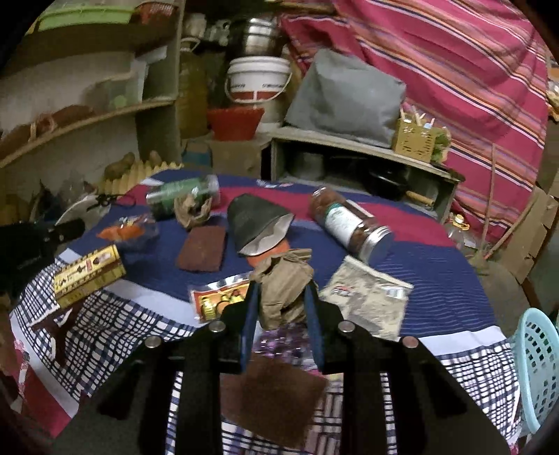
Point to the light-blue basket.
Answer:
(540, 364)

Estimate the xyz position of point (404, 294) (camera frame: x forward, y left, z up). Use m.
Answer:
(0.209, -0.142, -0.074)

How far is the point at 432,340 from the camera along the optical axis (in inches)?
6.67

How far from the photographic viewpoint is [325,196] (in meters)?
0.329

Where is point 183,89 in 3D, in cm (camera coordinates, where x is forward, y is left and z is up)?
(68.5, 39.9, 58.0)

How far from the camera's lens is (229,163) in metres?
0.715

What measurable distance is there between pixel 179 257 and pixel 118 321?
0.380 feet

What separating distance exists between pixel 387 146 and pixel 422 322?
2.352ft

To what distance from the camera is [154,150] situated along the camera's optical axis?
75.1cm

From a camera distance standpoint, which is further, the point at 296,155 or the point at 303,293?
the point at 296,155

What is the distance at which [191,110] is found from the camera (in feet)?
2.530

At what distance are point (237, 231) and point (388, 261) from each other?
212 mm

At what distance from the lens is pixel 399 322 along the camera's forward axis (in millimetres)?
174

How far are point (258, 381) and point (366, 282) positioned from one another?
0.515 ft

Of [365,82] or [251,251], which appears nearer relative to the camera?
[251,251]

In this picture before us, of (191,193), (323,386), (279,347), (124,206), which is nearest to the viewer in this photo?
(323,386)

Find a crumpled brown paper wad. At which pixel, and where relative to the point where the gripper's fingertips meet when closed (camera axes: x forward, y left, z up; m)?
[285, 284], offset (-0.005, -0.002, 0.005)

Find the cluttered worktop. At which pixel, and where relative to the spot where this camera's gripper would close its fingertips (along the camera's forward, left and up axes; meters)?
(451, 277), offset (0.111, -0.253, -0.033)

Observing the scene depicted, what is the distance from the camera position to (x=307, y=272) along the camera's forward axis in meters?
0.126

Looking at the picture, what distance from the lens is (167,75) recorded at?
56.5 cm
